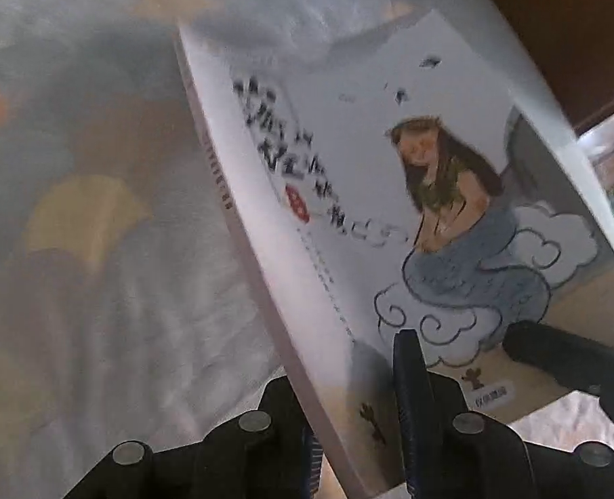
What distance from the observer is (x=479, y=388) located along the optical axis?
0.149 meters

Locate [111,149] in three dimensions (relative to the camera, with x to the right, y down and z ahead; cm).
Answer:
(-8.8, -4.3, 16.9)

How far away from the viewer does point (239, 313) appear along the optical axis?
164 millimetres

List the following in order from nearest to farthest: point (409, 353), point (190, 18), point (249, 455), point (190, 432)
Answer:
1. point (249, 455)
2. point (409, 353)
3. point (190, 432)
4. point (190, 18)

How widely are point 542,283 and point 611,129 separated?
0.385 meters

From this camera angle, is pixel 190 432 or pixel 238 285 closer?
pixel 190 432

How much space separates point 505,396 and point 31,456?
7.29 inches

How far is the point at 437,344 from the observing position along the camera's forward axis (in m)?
0.156

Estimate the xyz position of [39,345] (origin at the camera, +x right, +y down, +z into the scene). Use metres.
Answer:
(-0.102, 0.036, 0.132)

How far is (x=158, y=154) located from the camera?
17.8 cm

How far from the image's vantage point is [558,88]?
0.382 meters

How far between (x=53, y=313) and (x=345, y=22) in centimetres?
25.3

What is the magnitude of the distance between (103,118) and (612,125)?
1.623 ft

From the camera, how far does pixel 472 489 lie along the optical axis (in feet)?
0.209

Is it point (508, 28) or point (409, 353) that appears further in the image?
point (508, 28)

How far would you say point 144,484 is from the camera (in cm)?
6.6

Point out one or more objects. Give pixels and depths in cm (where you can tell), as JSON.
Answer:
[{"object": "cloth", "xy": [26, 204], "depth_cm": 14.6}, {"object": "book", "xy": [421, 230]}]

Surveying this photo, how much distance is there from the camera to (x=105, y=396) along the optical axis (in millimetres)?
136
